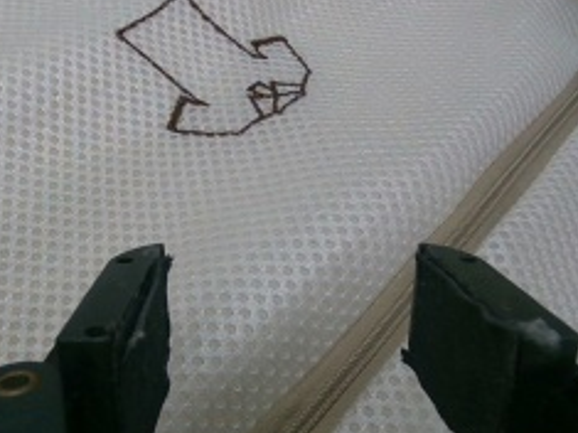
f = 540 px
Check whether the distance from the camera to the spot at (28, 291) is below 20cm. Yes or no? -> yes
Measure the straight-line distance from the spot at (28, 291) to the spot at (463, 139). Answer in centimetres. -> Roughly 14.6cm in a straight line.
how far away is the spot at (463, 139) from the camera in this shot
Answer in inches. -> Depth: 7.5in.
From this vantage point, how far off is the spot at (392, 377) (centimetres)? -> I'd estimate 13.3cm.
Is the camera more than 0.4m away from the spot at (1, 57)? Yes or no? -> no
